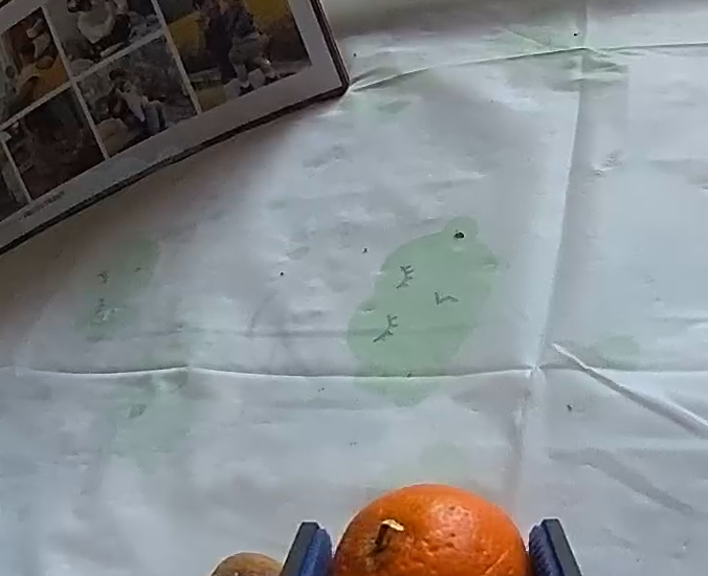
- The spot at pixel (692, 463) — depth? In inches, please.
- 4.9 in
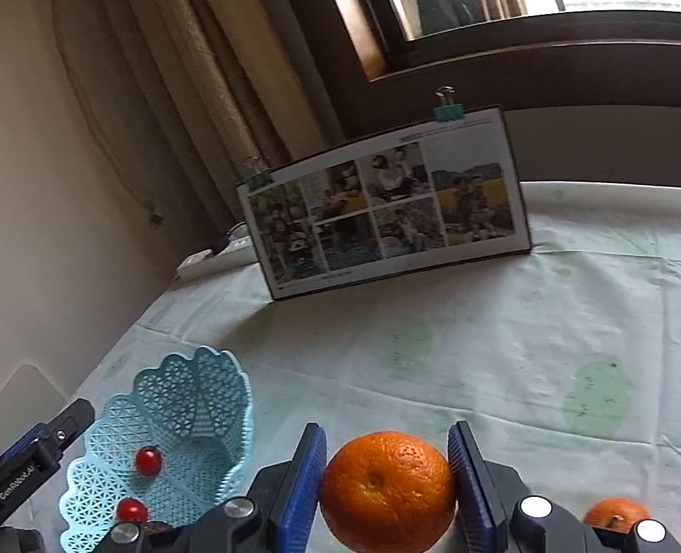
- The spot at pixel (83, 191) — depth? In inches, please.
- 30.8 in
